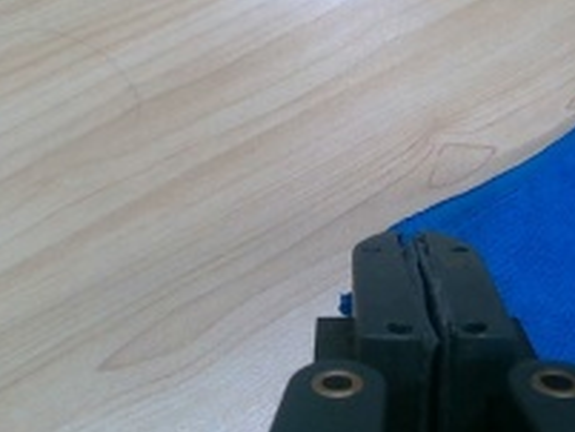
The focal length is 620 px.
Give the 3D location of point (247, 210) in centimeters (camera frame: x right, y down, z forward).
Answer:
(-1.3, -0.2, 22.0)

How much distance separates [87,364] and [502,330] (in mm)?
150

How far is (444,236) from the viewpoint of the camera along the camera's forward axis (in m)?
0.12

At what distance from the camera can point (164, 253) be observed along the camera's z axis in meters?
0.21

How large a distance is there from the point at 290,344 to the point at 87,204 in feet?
0.28

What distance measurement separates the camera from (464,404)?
0.08m

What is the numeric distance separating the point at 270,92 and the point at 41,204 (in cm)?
9.2

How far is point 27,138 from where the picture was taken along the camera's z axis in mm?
236

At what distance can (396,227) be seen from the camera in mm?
214

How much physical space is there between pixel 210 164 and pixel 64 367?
0.275 ft

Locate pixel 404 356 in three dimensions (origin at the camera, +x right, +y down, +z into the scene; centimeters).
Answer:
(1.5, 1.8, 7.9)

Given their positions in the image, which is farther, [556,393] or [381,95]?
[381,95]

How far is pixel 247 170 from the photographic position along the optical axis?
228 mm

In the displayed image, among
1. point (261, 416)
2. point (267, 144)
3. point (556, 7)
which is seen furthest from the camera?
point (556, 7)

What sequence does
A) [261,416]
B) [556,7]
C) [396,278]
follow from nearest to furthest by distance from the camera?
[396,278], [261,416], [556,7]

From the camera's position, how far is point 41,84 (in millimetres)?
248

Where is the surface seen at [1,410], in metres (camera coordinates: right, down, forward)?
(-0.084, 0.058, 0.189)

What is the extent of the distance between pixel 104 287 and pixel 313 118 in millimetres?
97

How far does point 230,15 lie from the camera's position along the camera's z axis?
26.4 cm

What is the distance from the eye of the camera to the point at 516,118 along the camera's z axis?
9.28 inches

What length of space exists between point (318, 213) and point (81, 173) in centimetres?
8.5

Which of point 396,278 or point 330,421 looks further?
point 396,278

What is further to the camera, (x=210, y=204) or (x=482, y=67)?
(x=482, y=67)
